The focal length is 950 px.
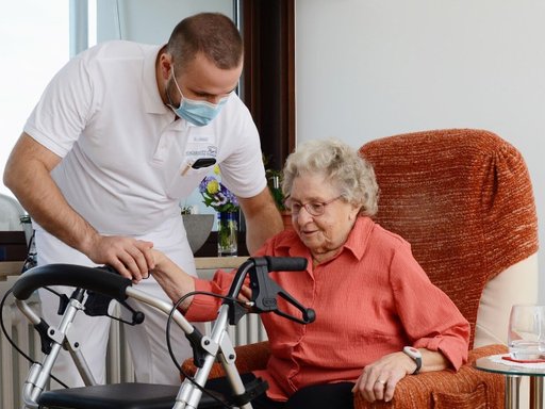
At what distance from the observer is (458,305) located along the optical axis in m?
2.36

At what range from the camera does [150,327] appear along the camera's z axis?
8.52 feet

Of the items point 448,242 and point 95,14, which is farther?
point 95,14

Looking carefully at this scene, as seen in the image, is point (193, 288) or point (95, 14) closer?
point (193, 288)

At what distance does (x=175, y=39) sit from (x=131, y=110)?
23 centimetres

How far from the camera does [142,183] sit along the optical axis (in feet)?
8.05

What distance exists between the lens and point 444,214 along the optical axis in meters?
2.39

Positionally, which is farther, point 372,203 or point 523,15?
point 523,15

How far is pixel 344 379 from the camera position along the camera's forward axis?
2117mm

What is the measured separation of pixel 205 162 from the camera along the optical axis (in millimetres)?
2481

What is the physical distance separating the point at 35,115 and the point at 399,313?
0.97m

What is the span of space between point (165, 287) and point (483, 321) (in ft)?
2.66

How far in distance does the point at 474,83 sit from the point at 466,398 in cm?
162

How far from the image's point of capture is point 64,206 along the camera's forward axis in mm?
2190

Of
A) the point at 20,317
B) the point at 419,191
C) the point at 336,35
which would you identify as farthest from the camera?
the point at 336,35

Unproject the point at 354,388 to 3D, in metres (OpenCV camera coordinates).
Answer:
(0.17, 0.37, 1.92)

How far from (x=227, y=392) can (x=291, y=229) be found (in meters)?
0.52

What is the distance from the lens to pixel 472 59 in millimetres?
3339

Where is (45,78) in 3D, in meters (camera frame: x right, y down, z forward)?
(-0.76, -0.42, 3.19)

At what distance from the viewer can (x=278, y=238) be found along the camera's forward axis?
2.38 m

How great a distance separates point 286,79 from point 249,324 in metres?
1.00

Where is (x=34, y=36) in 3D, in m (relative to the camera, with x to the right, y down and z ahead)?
(-0.79, -0.56, 3.17)

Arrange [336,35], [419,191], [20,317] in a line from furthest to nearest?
[336,35] > [20,317] > [419,191]
